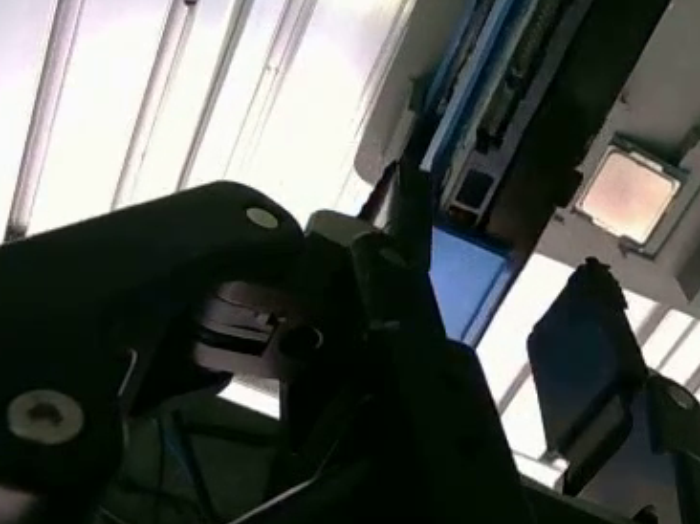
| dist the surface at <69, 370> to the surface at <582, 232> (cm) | 27.4 |
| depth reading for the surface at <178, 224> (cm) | 10.0 |
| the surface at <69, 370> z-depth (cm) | 7.3 |
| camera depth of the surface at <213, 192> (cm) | 10.9 |
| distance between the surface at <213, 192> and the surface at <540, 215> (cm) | 7.7 |
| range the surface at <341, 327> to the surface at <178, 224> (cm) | 2.6 |
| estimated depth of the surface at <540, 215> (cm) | 15.9 |
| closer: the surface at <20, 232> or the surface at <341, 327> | surface at <341, 327> |
